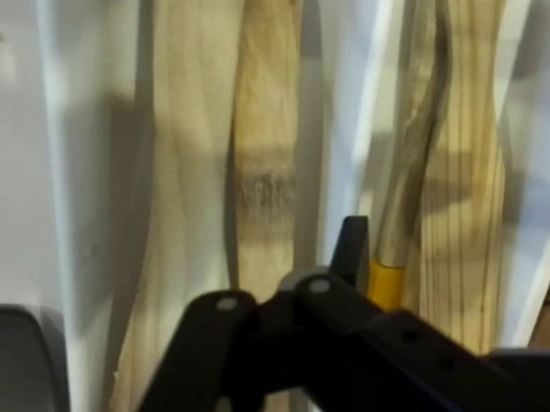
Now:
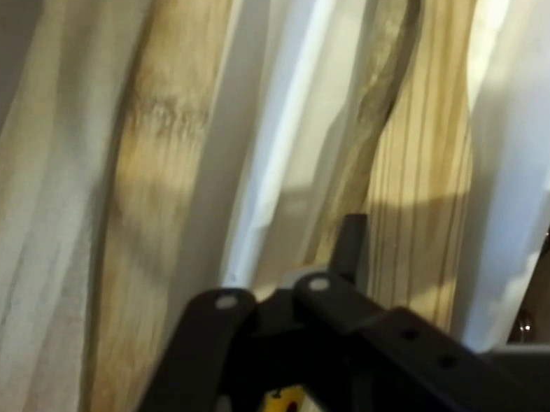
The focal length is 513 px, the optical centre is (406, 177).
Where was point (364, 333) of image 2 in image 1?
on the gripper
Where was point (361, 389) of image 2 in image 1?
on the gripper
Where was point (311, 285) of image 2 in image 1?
on the gripper
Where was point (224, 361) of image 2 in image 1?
on the gripper
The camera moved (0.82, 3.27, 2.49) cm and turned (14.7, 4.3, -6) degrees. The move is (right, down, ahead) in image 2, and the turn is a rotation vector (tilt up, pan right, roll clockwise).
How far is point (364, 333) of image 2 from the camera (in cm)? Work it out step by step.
Same point in image 1: it moves with the camera, so can't triangulate
Estimated depth ≈ 9.1 cm
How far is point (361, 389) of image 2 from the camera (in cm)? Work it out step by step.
Same point in image 1: it moves with the camera, so can't triangulate
Estimated depth ≈ 9.7 cm
